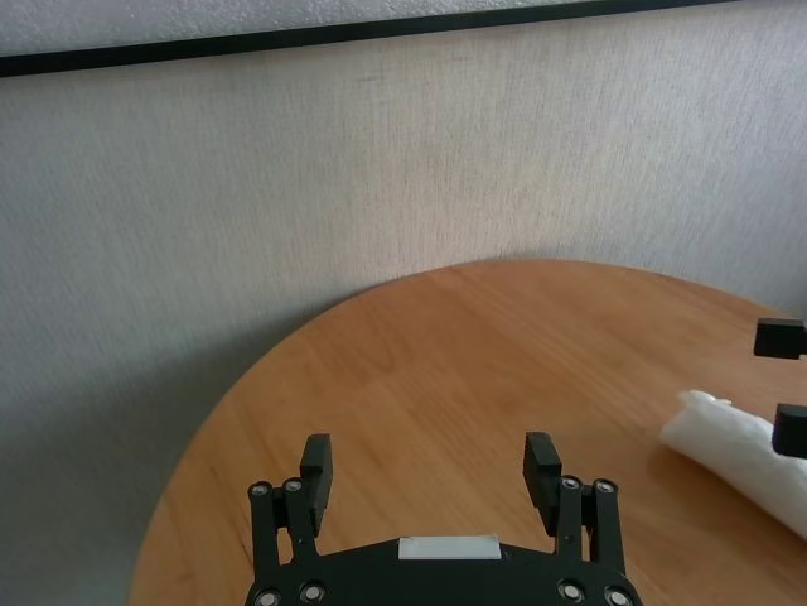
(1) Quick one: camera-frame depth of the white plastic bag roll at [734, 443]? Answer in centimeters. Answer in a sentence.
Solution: Measured from the camera, the white plastic bag roll at [734, 443] is 30.9 cm away.
